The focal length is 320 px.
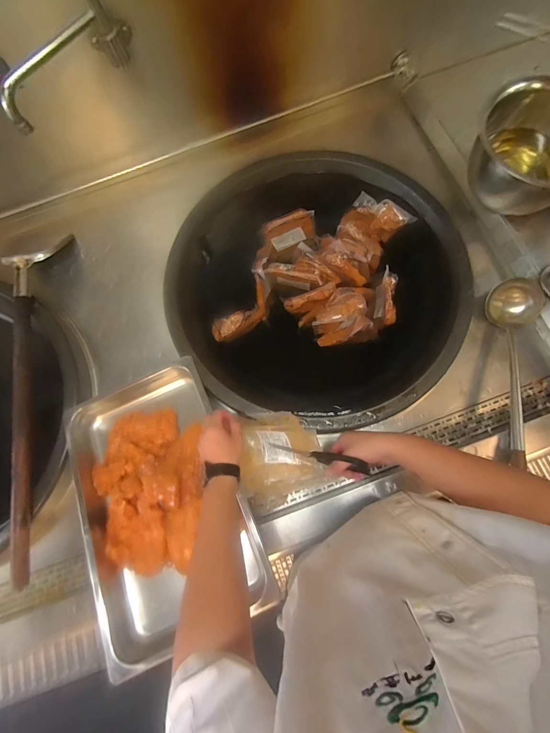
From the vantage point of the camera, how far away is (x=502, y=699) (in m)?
0.172

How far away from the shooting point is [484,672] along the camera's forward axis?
182mm

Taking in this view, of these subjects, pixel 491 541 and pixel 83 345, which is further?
pixel 83 345

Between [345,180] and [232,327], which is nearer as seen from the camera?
[232,327]

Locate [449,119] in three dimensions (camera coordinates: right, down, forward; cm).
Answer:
(48.7, -69.1, 89.4)

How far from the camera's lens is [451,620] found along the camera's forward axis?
0.691ft

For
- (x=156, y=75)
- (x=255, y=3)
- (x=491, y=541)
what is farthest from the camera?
(x=156, y=75)

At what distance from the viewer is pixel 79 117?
90.3 centimetres

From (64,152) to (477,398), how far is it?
53.42 inches

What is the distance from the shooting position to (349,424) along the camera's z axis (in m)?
0.711

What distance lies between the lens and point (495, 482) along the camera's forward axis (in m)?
0.415

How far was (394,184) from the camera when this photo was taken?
84.8cm

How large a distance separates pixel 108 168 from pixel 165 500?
1.054 meters

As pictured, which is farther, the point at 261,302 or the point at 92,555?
the point at 261,302

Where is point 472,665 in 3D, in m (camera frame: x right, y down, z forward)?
(0.114, 0.173, 0.185)

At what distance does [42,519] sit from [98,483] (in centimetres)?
19.7

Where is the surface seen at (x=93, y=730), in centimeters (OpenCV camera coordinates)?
(-89.2, 179.6, 157.8)

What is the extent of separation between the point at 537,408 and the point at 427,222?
0.532 meters

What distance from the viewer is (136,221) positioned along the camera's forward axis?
0.971 m

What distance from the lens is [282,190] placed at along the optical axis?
0.943 meters

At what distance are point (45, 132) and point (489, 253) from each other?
4.167 feet

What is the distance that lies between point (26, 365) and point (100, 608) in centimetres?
55.7

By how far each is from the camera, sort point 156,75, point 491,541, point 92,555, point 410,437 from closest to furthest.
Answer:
point 491,541 → point 410,437 → point 92,555 → point 156,75
